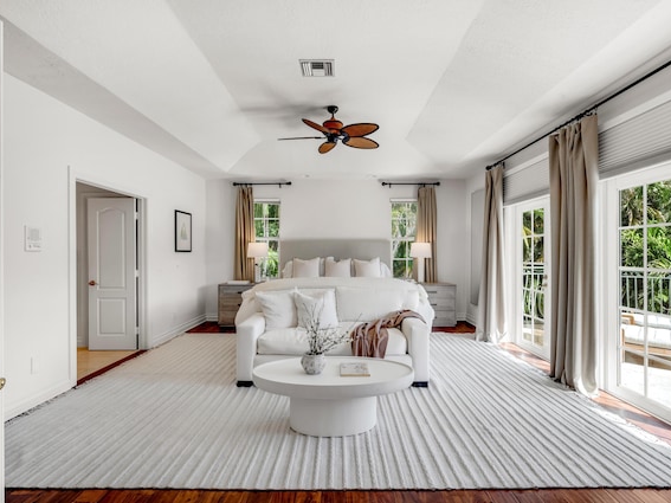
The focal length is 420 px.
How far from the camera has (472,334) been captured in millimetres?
6168

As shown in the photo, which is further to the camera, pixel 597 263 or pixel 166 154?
pixel 166 154

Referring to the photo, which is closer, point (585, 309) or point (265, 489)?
point (265, 489)

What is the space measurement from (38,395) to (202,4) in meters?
3.17

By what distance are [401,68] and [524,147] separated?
2067 mm

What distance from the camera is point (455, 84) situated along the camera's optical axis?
3.86 meters

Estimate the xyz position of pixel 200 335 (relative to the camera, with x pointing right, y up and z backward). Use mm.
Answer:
(-1938, -1207, -6102)

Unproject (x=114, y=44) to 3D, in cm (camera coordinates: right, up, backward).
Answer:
(-154, 144, -296)

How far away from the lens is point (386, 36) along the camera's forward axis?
123 inches

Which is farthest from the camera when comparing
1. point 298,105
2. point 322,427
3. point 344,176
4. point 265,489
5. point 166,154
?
point 344,176

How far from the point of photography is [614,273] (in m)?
3.49

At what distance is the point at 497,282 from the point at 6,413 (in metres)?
5.18

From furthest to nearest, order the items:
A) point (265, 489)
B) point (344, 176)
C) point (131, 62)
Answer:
point (344, 176), point (131, 62), point (265, 489)

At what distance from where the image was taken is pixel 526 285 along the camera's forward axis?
5210 mm

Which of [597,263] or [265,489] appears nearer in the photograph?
[265,489]

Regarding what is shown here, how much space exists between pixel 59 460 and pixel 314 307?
224cm

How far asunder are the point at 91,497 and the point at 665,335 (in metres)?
3.72

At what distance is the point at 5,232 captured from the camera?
3.04 meters

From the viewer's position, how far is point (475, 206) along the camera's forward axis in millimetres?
6902

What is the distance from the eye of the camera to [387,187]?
7.38 meters

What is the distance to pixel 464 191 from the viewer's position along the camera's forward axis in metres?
7.37

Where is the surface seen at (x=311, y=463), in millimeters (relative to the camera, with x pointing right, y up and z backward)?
(-131, -1183, -2362)

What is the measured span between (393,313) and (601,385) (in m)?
1.91
